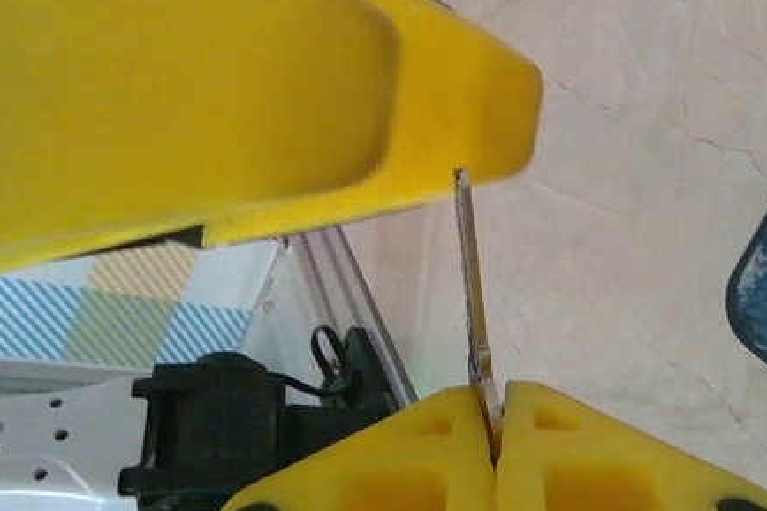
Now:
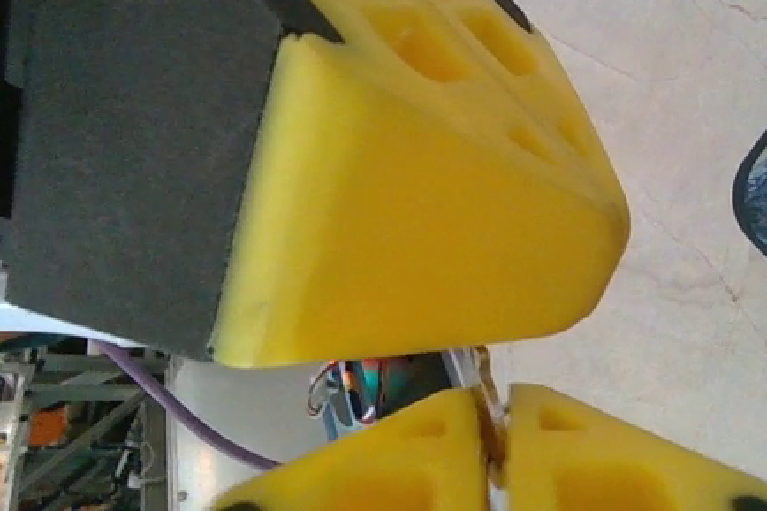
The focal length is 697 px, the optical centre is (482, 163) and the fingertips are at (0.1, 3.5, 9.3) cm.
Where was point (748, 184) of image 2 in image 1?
[739, 295]
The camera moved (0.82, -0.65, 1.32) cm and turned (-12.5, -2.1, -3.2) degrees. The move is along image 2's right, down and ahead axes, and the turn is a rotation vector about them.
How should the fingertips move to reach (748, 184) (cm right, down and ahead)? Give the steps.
Match in image 1: (739, 295)
Lens distortion: small
Without the rotation = (739, 295) rotated by (12.5, 2.1, 3.2) degrees = (760, 157)
Shift in y = 157 - 184 = -27 px
Pixels from centre = 157 - 163 = -6 px
Depth = (focal length × move down - pixels from centre × move ahead) / shift = (697 × (-0.65) - (-6) × 1.32) / (-27) = (-453.05 - (-7.92)) / (-27) = -445.13 / (-27) = 16.5 cm
Right of the camera = (x - centre x) × depth / focal length = (748 - 482) × 16.5 / 697 = 6.3 cm
Down from the camera = (y - centre y) × depth / focal length = (184 - 163) × 16.5 / 697 = 0.5 cm
From the fingertips = (right, down, depth) - fingertips = (6.3, 0.5, 16.5) - (0.1, 3.5, 9.3) = (6.2, -3.0, 7.2) cm
Is that point where the fingertips would close? no
